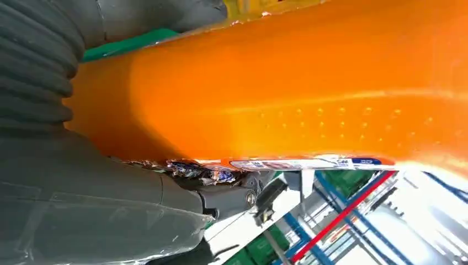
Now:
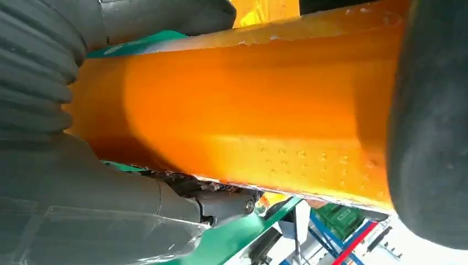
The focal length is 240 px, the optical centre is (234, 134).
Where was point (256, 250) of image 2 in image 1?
[263, 199]
